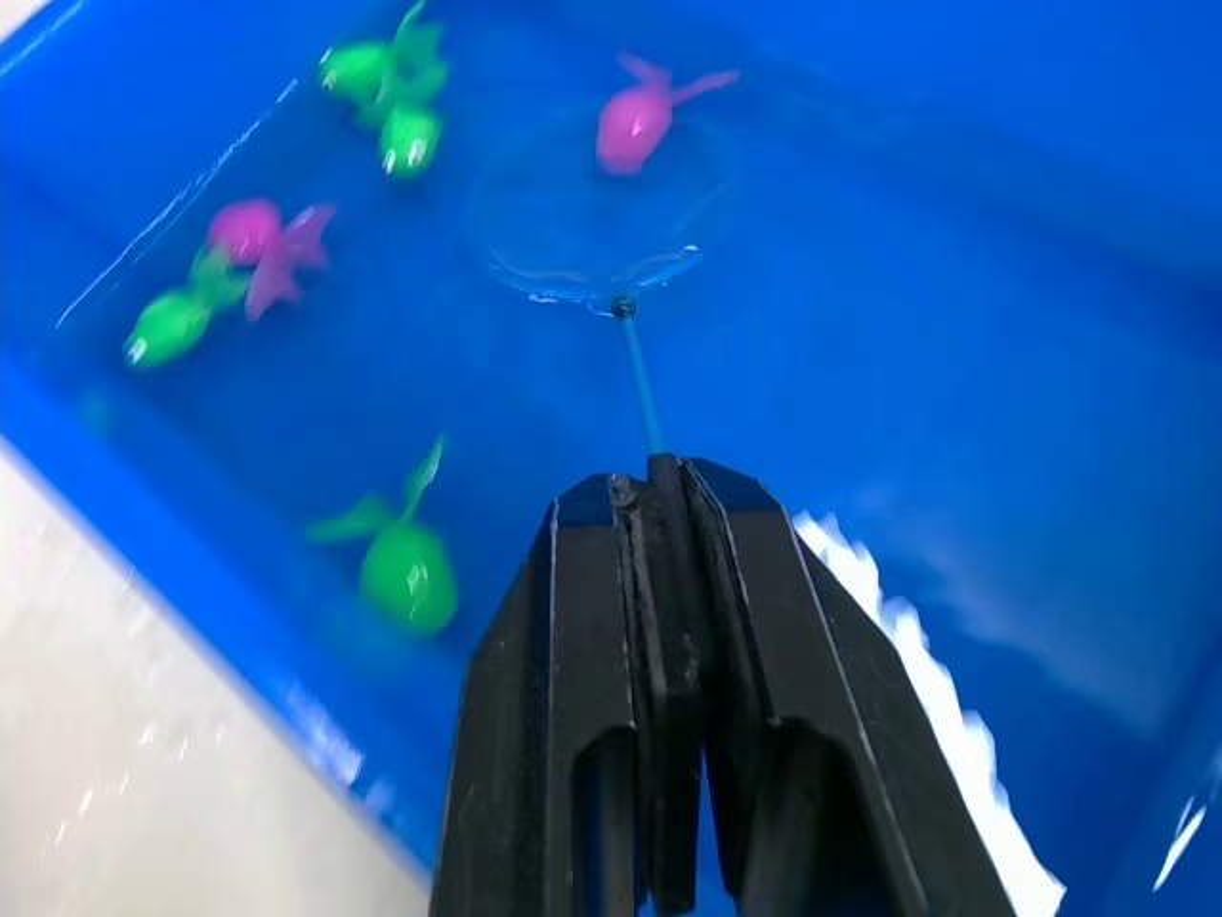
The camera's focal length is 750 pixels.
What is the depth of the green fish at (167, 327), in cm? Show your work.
Real span ≈ 3.7 cm
Opposite edges: (130, 365), (230, 265)
Span in pixels = √((230 - 130)² + (365 - 265)²) = 141 px
Distance from the camera = focal length × real span / span in pixels = 750 × 3.7 / 141 = 19.7 cm
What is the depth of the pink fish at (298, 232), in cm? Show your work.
Real span ≈ 2.7 cm
Opposite edges: (240, 265), (332, 215)
Span in pixels = √((332 - 240)² + (265 - 215)²) = 105 px
Distance from the camera = focal length × real span / span in pixels = 750 × 2.7 / 105 = 19.3 cm
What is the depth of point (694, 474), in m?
0.085
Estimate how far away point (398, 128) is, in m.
0.197
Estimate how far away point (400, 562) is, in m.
0.151
